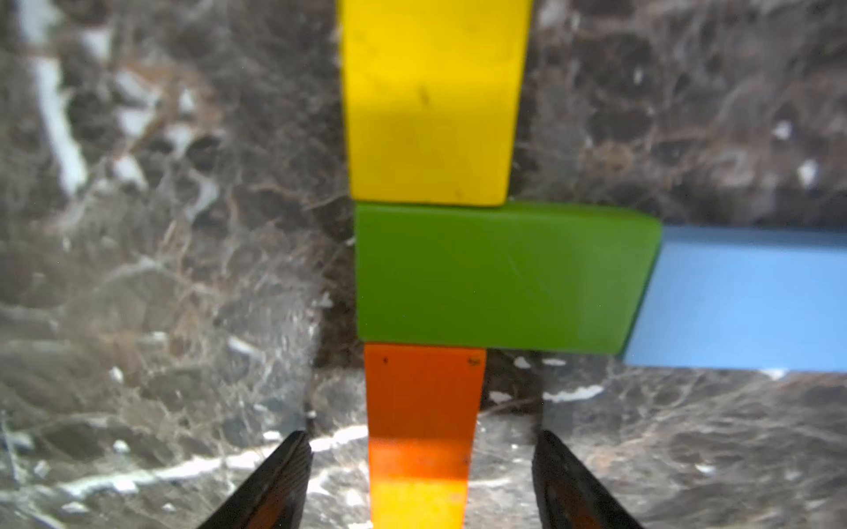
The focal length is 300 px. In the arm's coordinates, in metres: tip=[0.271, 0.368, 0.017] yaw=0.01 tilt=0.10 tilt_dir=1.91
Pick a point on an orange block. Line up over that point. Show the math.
Orange block: at (424, 402)
Where the gripper would land: (421, 439)
Gap right in the image ≈ 0.001 m
Gap up in the image ≈ 0.026 m
Image right, in the arm's axes = (cos(yaw), sin(yaw)) = (cos(0.01), sin(0.01)) = (1.000, 0.010)
Image up, in the arm's axes = (-sin(yaw), cos(yaw)) = (-0.010, 1.000)
Move = gap right · image right + gap up · image up = 0.001 · (1.000, 0.010) + 0.026 · (-0.010, 1.000) = (0.001, 0.026) m
New position = tip + move = (0.271, 0.368) + (0.001, 0.026) = (0.272, 0.394) m
Length of the move = √(0.001² + 0.026²) = 0.026 m
Lined up before moving (within 0.02 m)? 0.026 ≥ 0.02, so no
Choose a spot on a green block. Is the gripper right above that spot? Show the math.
Green block: at (498, 278)
Where the gripper would land: (421, 439)
Gap right in the image ≈ 0.016 m
Gap up in the image ≈ 0.058 m
Image right, in the arm's axes = (cos(yaw), sin(yaw)) = (cos(0.01), sin(0.01)) = (1.000, 0.010)
Image up, in the arm's axes = (-sin(yaw), cos(yaw)) = (-0.010, 1.000)
Move = gap right · image right + gap up · image up = 0.016 · (1.000, 0.010) + 0.058 · (-0.010, 1.000) = (0.015, 0.058) m
New position = tip + move = (0.271, 0.368) + (0.015, 0.058) = (0.286, 0.426) m
Length of the move = √(0.015² + 0.058²) = 0.060 m
Lined up (within 0.02 m)? 0.060 ≥ 0.02, so no
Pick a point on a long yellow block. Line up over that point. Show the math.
Long yellow block: at (431, 100)
Where the gripper would land: (421, 439)
Gap right in the image ≈ 0.001 m
Gap up in the image ≈ 0.088 m
Image right, in the arm's axes = (cos(yaw), sin(yaw)) = (cos(0.01), sin(0.01)) = (1.000, 0.010)
Image up, in the arm's axes = (-sin(yaw), cos(yaw)) = (-0.010, 1.000)
Move = gap right · image right + gap up · image up = 0.001 · (1.000, 0.010) + 0.088 · (-0.010, 1.000) = (0.000, 0.088) m
New position = tip + move = (0.271, 0.368) + (0.000, 0.088) = (0.271, 0.456) m
Length of the move = √(0.000² + 0.088²) = 0.088 m
Lined up before moving (within 0.02 m)? 0.088 ≥ 0.02, so no
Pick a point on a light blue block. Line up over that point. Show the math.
Light blue block: at (742, 297)
Where the gripper would land: (421, 439)
Gap right in the image ≈ 0.067 m
Gap up in the image ≈ 0.054 m
Image right, in the arm's axes = (cos(yaw), sin(yaw)) = (cos(0.01), sin(0.01)) = (1.000, 0.010)
Image up, in the arm's axes = (-sin(yaw), cos(yaw)) = (-0.010, 1.000)
Move = gap right · image right + gap up · image up = 0.067 · (1.000, 0.010) + 0.054 · (-0.010, 1.000) = (0.066, 0.055) m
New position = tip + move = (0.271, 0.368) + (0.066, 0.055) = (0.337, 0.423) m
Length of the move = √(0.066² + 0.055²) = 0.086 m
Lined up before moving (within 0.02 m)? 0.086 ≥ 0.02, so no
